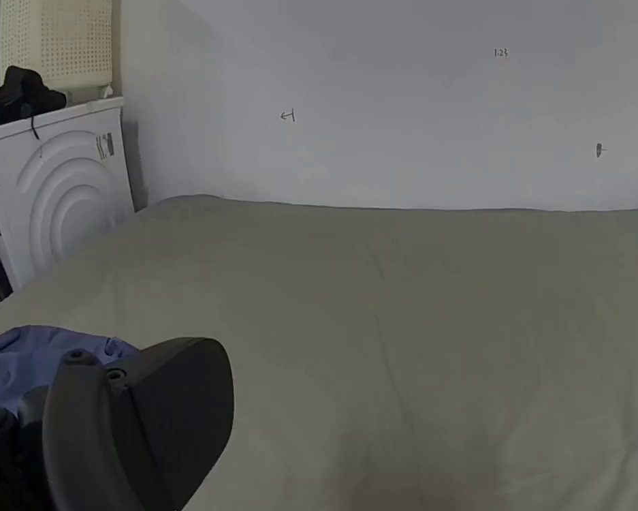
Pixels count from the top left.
Depth estimate for pixel (379, 454), please.
Options: 40.8 cm | 77.8 cm | 21.4 cm
40.8 cm
Is pixel (627, 300) more distant from the camera than 130 cm?
Options: Yes | No
No
Which has the larger depth value, pixel (633, 486) or pixel (358, 336)?
Options: pixel (358, 336) | pixel (633, 486)
pixel (358, 336)
Straight-line distance, pixel (338, 33) to pixel (633, 486)?
Options: 237.0 cm | 59.7 cm | 29.9 cm | 118.9 cm
118.9 cm
Which is the far one, pixel (334, 193) or pixel (338, 33)?
Options: pixel (334, 193) | pixel (338, 33)
pixel (334, 193)
What depth does the camera see pixel (563, 379) at?
Options: 44.0 cm | 86.0 cm
44.0 cm
